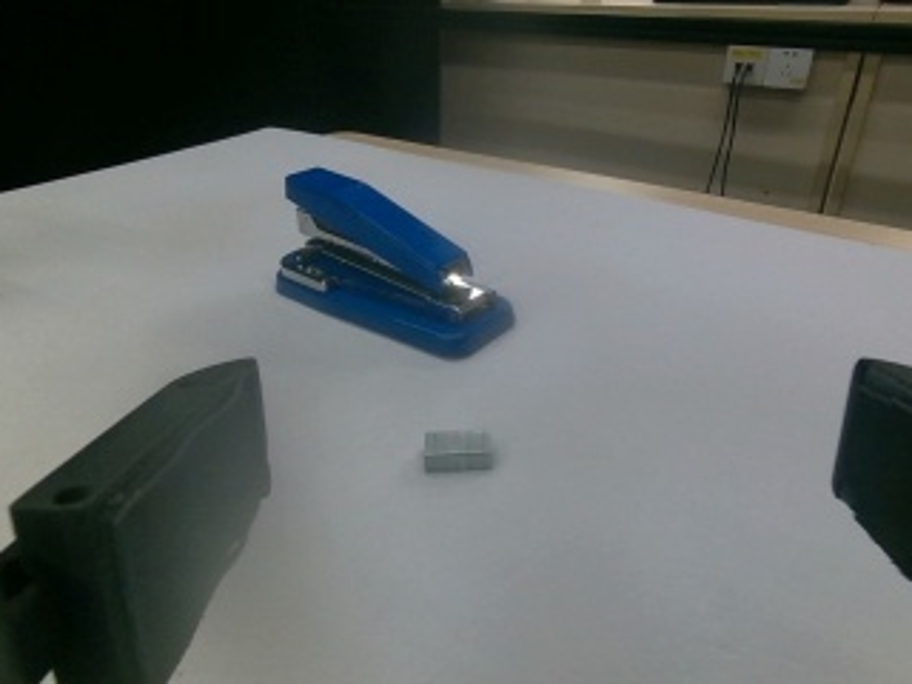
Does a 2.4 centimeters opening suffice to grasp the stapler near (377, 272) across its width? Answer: no
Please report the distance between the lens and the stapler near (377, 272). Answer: 30.3 centimeters
